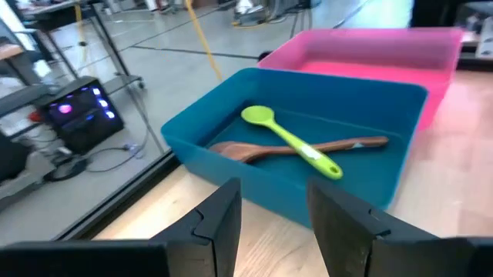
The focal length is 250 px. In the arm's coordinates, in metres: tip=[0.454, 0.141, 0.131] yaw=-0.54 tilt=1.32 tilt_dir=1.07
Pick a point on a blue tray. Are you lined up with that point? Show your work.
Blue tray: at (329, 108)
Where the gripper would land if it went straight down: below the image
Offset right in the image ≈ 0.088 m
Offset up in the image ≈ 0.233 m
Image right, in the arm's axes = (cos(yaw), sin(yaw)) = (cos(-0.54), sin(-0.54)) = (0.858, -0.514)
Image up, in the arm's axes = (-sin(yaw), cos(yaw)) = (0.514, 0.858)
Move = offset right × image right + offset up × image up = 0.088 × (0.858, -0.514) + 0.233 × (0.514, 0.858) = (0.195, 0.155) m
Goal = tip + move = (0.454, 0.141) + (0.195, 0.155) = (0.649, 0.296) m
Distance to move = √(0.195² + 0.155²) = 0.249 m
Lined up (within 0.02 m)? 0.249 ≥ 0.02, so no
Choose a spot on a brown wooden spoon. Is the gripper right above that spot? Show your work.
Brown wooden spoon: at (243, 152)
Where the gripper would land if it went straight down: below the image
Offset right in the image ≈ -0.034 m
Offset up in the image ≈ 0.167 m
Image right, in the arm's axes = (cos(yaw), sin(yaw)) = (cos(-0.54), sin(-0.54)) = (0.858, -0.514)
Image up, in the arm's axes = (-sin(yaw), cos(yaw)) = (0.514, 0.858)
Move = offset right × image right + offset up × image up = -0.034 × (0.858, -0.514) + 0.167 × (0.514, 0.858) = (0.057, 0.161) m
Goal = tip + move = (0.454, 0.141) + (0.057, 0.161) = (0.511, 0.302) m
Distance to move = √(0.057² + 0.161²) = 0.171 m
Lined up (within 0.02 m)? 0.171 ≥ 0.02, so no
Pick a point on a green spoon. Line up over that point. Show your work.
Green spoon: at (257, 115)
Where the gripper would land if it went straight down: below the image
Offset right in the image ≈ -0.014 m
Offset up in the image ≈ 0.251 m
Image right, in the arm's axes = (cos(yaw), sin(yaw)) = (cos(-0.54), sin(-0.54)) = (0.858, -0.514)
Image up, in the arm's axes = (-sin(yaw), cos(yaw)) = (0.514, 0.858)
Move = offset right × image right + offset up × image up = -0.014 × (0.858, -0.514) + 0.251 × (0.514, 0.858) = (0.117, 0.223) m
Goal = tip + move = (0.454, 0.141) + (0.117, 0.223) = (0.571, 0.364) m
Distance to move = √(0.117² + 0.223²) = 0.252 m
Lined up already (within 0.02 m)? 0.252 ≥ 0.02, so no
